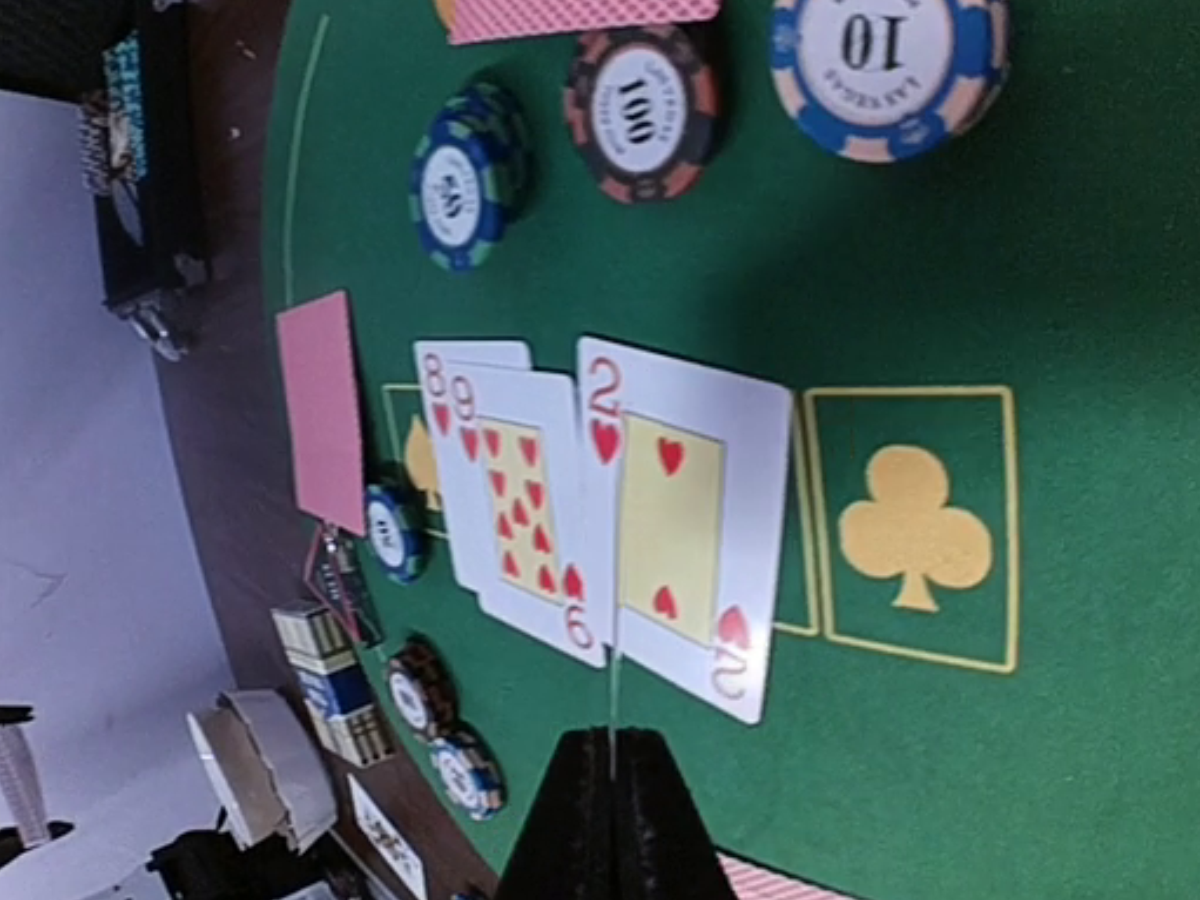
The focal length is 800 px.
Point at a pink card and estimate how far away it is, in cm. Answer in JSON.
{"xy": [313, 332], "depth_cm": 32.7}
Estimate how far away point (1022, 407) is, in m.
0.121
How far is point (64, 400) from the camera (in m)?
0.650
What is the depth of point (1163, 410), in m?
0.102
